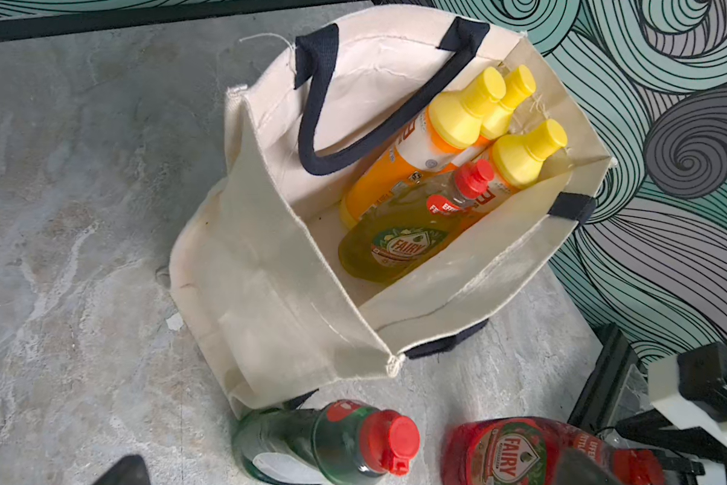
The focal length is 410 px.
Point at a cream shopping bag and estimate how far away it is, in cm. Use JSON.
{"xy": [281, 255], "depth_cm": 20.9}
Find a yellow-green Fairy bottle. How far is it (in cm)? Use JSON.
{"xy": [397, 241], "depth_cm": 43.5}
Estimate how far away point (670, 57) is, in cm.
55.3
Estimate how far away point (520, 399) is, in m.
0.557
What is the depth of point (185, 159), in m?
0.444
